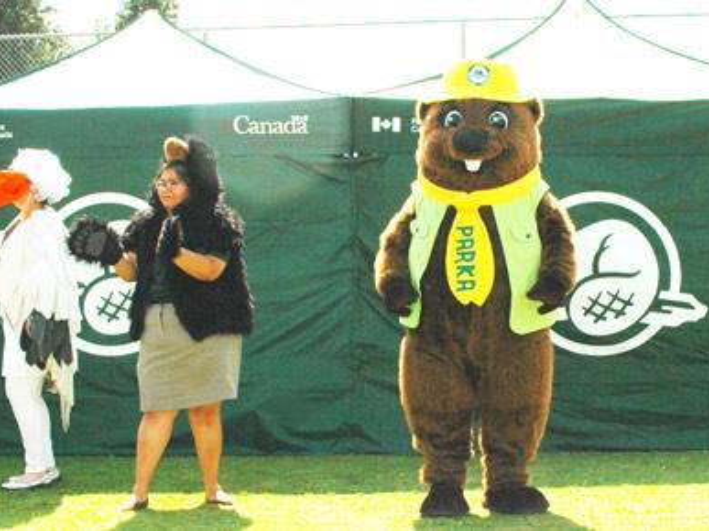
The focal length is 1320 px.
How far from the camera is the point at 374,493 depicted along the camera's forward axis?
5821 mm

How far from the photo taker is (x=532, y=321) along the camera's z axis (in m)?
4.94

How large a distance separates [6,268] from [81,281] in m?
1.10

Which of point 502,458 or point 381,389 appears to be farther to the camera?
point 381,389

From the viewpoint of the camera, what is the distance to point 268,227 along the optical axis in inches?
285

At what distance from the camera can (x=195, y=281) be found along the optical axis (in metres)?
5.29

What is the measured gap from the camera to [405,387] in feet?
16.7

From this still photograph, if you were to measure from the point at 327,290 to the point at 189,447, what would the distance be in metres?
1.13

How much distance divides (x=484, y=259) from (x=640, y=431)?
2501 mm

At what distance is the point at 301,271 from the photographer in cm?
721

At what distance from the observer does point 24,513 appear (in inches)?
218

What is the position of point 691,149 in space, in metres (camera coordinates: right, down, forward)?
(1.83, -0.63, 7.04)

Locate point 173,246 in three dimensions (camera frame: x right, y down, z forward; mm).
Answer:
(-694, -74, 5197)

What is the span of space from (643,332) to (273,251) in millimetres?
2047

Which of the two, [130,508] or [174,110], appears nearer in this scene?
[130,508]

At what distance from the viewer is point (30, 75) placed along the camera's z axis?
7.98m

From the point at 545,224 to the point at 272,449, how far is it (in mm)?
2699

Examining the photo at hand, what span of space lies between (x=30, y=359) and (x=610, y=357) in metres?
2.97

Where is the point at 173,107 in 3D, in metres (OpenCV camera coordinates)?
(-0.96, -0.85, 7.22)

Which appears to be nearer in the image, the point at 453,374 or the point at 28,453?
the point at 453,374

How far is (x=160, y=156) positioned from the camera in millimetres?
7282
